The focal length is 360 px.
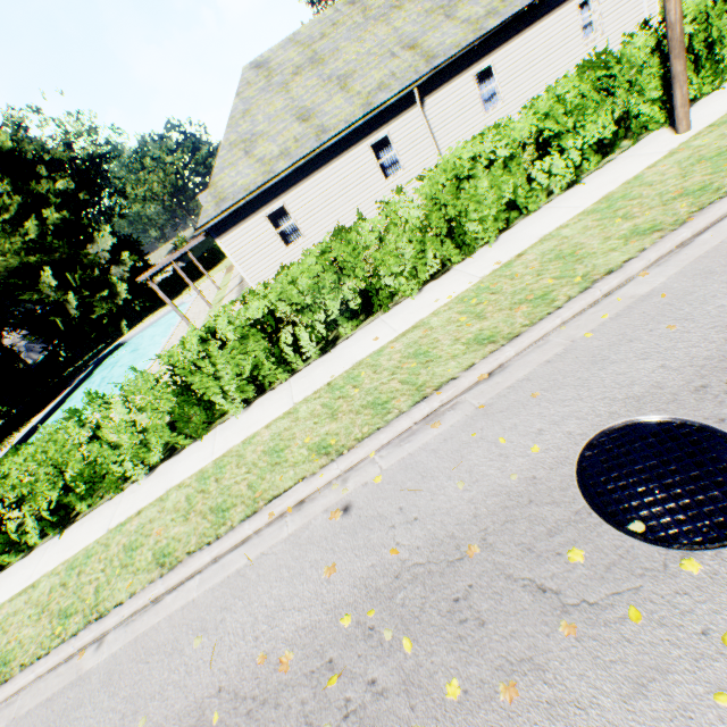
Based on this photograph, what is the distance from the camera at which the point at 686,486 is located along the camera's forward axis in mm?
2625

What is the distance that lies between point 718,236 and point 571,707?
5192 mm

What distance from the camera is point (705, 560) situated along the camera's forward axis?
2.28 metres

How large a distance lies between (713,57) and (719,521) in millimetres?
10068

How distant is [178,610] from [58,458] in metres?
4.49

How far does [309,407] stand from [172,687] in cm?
364

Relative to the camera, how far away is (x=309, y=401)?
20.4 feet

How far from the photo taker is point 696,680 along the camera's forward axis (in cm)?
194

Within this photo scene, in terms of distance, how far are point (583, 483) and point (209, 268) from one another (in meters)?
49.1

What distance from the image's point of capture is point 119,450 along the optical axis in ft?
23.2

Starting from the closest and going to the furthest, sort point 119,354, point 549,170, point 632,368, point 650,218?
point 632,368 → point 650,218 → point 549,170 → point 119,354

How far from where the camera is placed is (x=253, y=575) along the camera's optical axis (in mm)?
4094

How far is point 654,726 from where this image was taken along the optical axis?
190 cm

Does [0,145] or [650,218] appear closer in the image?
[650,218]

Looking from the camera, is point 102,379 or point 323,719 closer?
point 323,719

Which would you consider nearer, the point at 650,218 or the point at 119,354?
the point at 650,218

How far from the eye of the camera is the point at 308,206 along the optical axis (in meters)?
14.8

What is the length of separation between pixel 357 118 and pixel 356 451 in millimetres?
13933

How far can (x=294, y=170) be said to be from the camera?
14172 mm

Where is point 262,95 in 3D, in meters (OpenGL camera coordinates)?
(-4.30, 11.45, -15.55)

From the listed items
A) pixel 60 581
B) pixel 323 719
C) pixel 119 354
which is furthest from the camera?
pixel 119 354

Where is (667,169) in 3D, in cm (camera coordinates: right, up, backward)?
(498, 318, -596)

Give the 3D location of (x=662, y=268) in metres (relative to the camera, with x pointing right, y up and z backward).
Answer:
(3.67, 1.16, -4.46)
